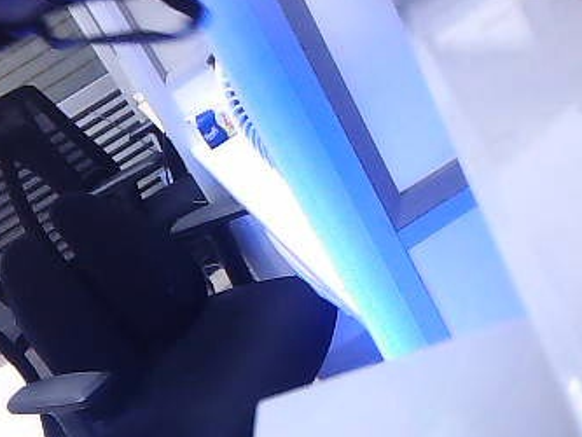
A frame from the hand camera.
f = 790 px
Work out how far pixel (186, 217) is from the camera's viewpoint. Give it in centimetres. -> ~156.9 cm
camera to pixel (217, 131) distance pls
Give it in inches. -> ~58.4 in
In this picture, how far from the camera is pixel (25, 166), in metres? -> ~1.518 m
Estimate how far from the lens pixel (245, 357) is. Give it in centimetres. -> ~132.7 cm
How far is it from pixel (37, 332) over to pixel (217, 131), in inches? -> ~19.2 in
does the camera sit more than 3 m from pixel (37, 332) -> no
